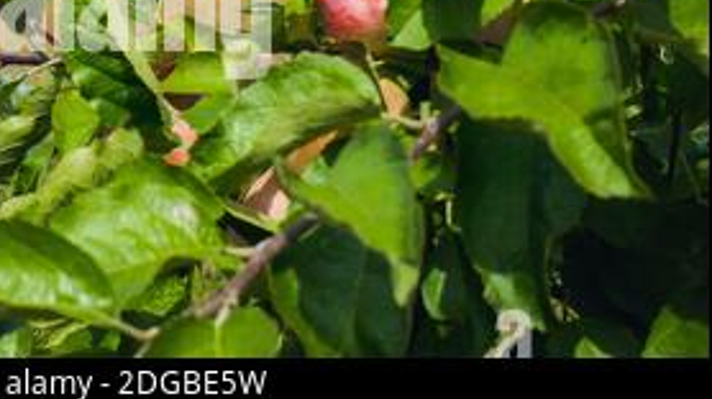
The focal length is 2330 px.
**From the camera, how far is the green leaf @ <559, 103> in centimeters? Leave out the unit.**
87.1

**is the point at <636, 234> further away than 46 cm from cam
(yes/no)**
Yes

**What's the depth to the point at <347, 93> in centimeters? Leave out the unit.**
96.5

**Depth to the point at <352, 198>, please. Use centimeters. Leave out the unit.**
87.3

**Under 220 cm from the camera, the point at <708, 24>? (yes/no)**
Yes

